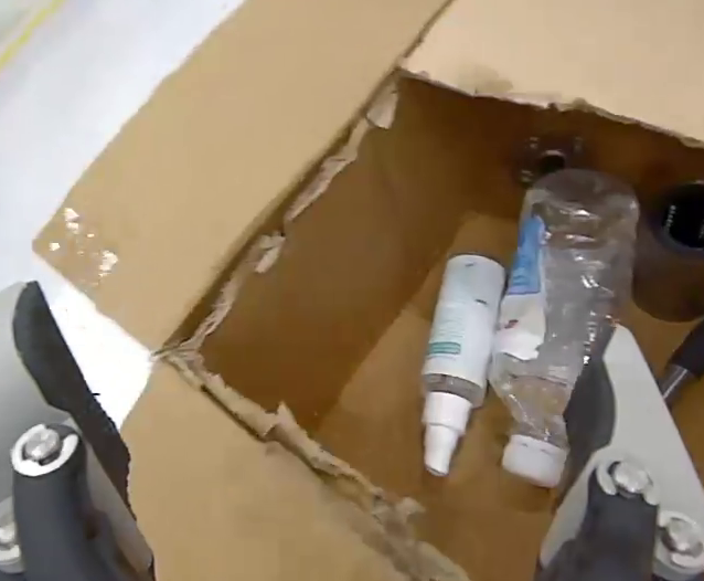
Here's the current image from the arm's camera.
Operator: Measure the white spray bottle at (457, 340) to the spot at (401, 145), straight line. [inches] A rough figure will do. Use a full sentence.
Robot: The distance separating the white spray bottle at (457, 340) and the spot at (401, 145) is roughly 5 in.
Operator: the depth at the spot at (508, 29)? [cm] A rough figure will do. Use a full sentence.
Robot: The spot at (508, 29) appears at a camera distance of 25 cm.
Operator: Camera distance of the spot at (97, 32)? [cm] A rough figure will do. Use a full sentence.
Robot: The distance between the lens and the spot at (97, 32) is 214 cm.
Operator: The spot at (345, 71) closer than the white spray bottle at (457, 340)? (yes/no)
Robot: yes
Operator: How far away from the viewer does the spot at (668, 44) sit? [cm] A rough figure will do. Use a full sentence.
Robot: The z-distance from the camera to the spot at (668, 44) is 23 cm.
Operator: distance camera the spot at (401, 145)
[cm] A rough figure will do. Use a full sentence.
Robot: Looking through the camera, the spot at (401, 145) is about 29 cm away.
